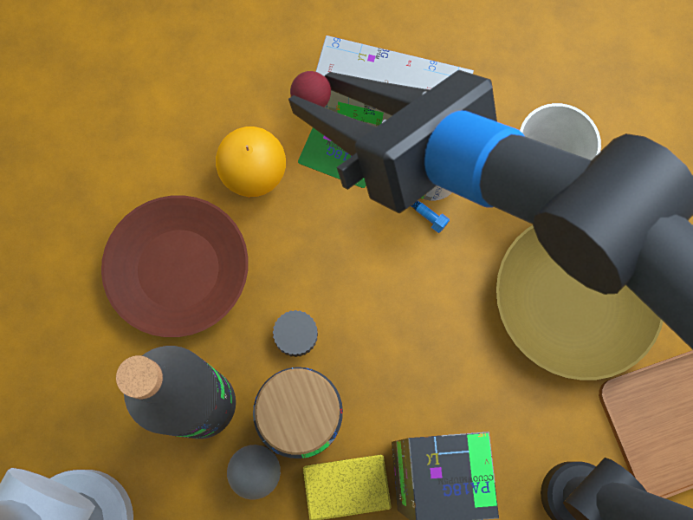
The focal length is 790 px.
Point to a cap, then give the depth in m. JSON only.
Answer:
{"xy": [295, 333], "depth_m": 0.862}

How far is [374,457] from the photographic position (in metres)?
0.825

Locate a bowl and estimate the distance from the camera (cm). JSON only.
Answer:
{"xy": [569, 316], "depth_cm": 89.2}

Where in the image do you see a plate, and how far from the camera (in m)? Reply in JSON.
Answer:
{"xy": [174, 266], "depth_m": 0.895}

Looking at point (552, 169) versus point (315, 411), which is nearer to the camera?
point (552, 169)

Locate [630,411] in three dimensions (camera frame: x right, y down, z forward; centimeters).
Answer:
(31.3, 16.7, 86.9)

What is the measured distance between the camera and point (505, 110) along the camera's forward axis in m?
0.956

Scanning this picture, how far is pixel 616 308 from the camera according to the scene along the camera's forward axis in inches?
35.21

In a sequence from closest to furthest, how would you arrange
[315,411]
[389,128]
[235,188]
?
[389,128] < [315,411] < [235,188]

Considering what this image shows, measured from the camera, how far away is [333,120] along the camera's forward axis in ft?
1.646

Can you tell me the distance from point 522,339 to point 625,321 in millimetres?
123

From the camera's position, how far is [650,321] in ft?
2.844

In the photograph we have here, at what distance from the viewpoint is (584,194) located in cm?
36.6

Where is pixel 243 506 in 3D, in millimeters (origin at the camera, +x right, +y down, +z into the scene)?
(-109, 262, 838)

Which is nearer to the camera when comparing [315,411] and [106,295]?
[315,411]

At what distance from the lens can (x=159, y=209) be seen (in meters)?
0.896

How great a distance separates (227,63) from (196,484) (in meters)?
0.495

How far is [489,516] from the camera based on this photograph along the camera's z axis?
2.178 feet

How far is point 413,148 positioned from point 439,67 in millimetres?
451

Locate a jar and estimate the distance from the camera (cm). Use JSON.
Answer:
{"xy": [298, 412], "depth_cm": 74.9}

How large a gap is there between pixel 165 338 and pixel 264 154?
23.2cm
